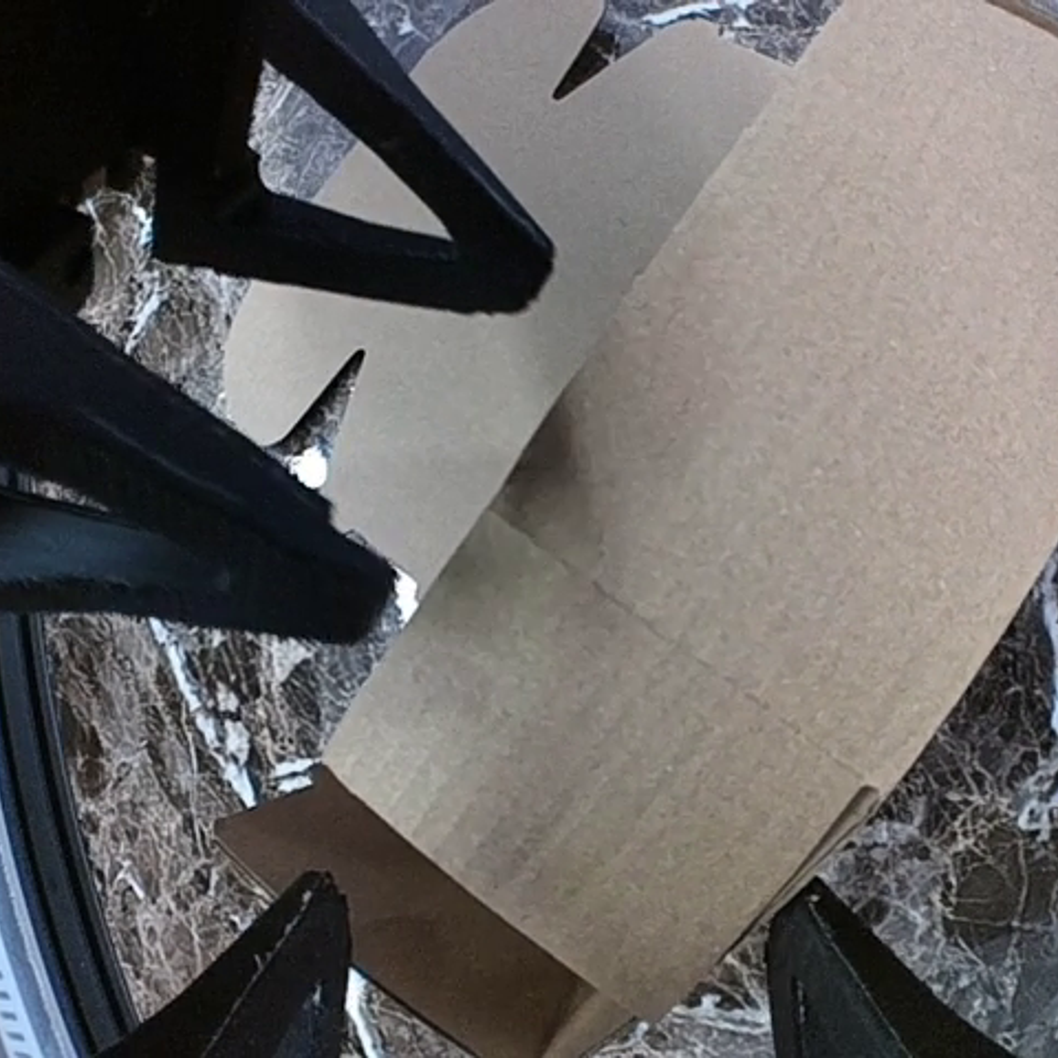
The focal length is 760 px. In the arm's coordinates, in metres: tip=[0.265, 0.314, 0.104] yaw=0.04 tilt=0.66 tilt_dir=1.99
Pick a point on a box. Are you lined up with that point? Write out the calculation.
Box: pixel (704, 618)
Where the gripper would land if it went straight down: (561, 913)
Gap right in the image ≈ 0.020 m
Gap up in the image ≈ 0.040 m
Image right, in the arm's axes = (cos(yaw), sin(yaw)) = (cos(0.04), sin(0.04)) = (0.999, 0.040)
Image up, in the arm's axes = (-sin(yaw), cos(yaw)) = (-0.040, 0.999)
Move = gap right * image right + gap up * image up = 0.020 * (0.999, 0.040) + 0.040 * (-0.040, 0.999) = (0.018, 0.041) m
Goal = tip + move = (0.265, 0.314) + (0.018, 0.041) = (0.283, 0.355) m
Distance to move = sqrt(0.018^2 + 0.041^2) = 0.045 m
Lined up (within 0.02 m)? 0.045 >= 0.02, so no
